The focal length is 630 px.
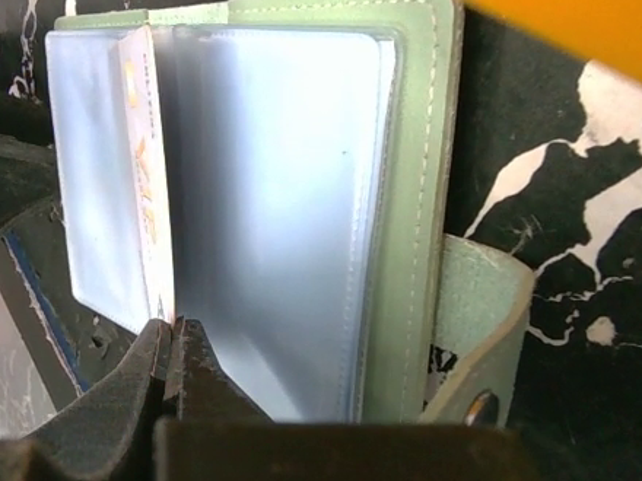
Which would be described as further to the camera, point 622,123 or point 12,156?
point 12,156

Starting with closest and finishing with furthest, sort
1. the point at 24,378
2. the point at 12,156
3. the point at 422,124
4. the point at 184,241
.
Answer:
the point at 422,124 < the point at 184,241 < the point at 12,156 < the point at 24,378

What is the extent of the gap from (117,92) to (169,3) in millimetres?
27

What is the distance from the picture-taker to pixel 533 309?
11.1 cm

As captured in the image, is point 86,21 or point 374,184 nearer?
point 374,184

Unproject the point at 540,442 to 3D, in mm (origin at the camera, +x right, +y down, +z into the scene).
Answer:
(37, 35, 116)

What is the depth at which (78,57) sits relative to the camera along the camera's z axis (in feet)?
0.59

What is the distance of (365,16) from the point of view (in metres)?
0.12

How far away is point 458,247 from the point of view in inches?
4.57

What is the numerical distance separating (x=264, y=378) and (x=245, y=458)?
0.386ft

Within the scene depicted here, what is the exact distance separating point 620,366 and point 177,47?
113 mm

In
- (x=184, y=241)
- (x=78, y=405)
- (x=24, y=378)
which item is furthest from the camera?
(x=24, y=378)

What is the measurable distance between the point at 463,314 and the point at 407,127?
0.03m

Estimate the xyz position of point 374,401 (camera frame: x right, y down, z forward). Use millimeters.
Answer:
(10, 32, 128)

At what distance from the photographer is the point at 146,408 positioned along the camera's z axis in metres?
0.09

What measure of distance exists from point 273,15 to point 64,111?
0.09m

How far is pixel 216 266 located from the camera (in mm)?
153

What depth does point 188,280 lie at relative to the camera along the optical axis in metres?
0.16

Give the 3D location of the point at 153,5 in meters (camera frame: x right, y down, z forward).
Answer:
(-0.047, -0.066, 0.173)

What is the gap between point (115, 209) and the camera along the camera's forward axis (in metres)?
0.18

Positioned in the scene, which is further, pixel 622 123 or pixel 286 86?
pixel 286 86

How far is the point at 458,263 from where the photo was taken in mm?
116

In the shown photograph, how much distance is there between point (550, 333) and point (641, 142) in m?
0.03
